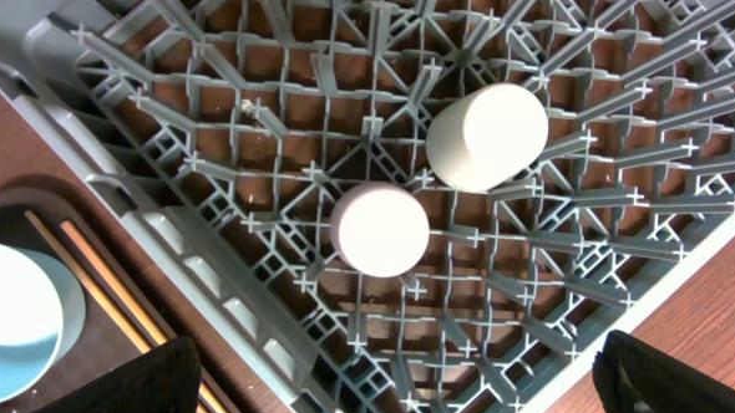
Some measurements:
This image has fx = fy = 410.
the white cup at [487, 132]/the grey rack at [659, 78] closer to jaws = white cup
